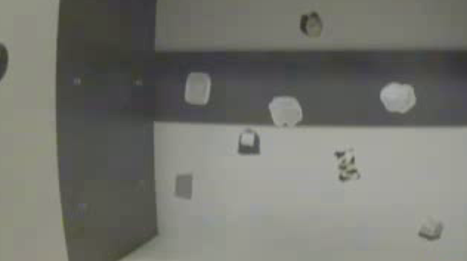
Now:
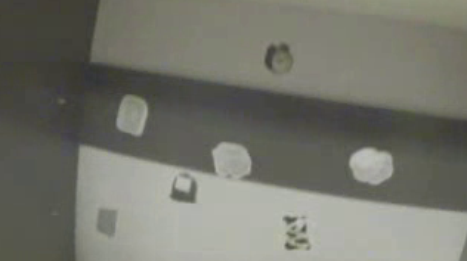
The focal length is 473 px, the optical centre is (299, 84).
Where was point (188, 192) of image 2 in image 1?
[252, 145]
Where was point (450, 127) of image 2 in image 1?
[454, 58]
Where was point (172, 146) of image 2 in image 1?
[233, 109]
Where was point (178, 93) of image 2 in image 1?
[232, 64]
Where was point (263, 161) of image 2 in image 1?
[311, 108]
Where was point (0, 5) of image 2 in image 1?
[91, 2]
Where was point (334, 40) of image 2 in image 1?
[351, 4]
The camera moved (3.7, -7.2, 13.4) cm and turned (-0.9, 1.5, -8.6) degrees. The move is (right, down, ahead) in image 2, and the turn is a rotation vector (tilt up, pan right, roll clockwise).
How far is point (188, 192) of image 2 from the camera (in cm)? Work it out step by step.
Same point in image 1: (252, 145)
Lens distortion: too large to triangulate
Estimated depth: about 55.1 cm
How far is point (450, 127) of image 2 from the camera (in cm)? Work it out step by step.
Same point in image 1: (454, 58)
Lens distortion: too large to triangulate
Estimated depth: about 51.5 cm
